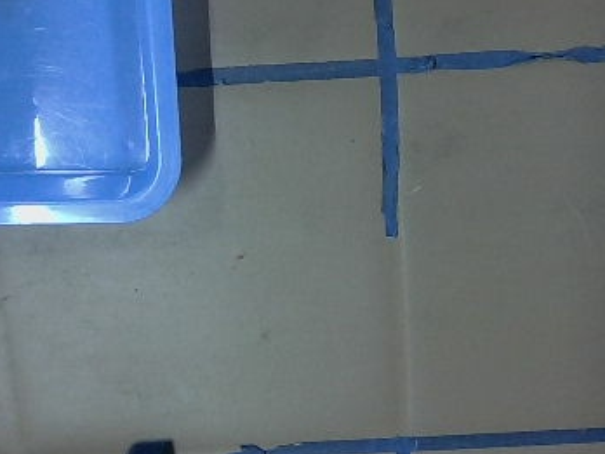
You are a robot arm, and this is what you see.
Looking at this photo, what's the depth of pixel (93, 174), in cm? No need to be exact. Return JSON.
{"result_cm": 48}
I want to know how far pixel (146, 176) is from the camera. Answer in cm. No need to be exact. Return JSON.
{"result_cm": 46}
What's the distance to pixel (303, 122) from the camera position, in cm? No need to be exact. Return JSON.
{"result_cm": 47}
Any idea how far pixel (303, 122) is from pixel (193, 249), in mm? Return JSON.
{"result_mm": 102}
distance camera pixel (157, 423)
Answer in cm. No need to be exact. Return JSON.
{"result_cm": 53}
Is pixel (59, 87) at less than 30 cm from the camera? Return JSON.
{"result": false}
